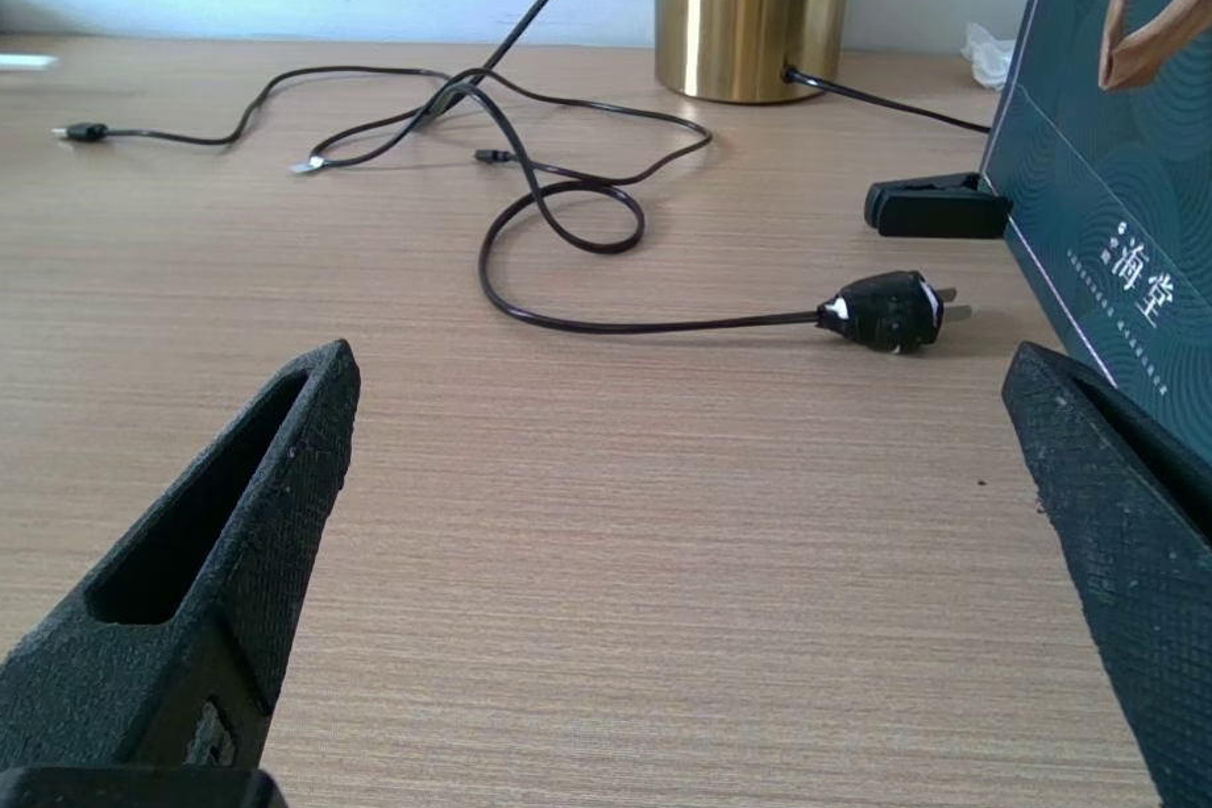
the black plug near <891, 310> width across (millimetres):
28
viewer distance to the black plug near <891, 310> (millimetres):
300
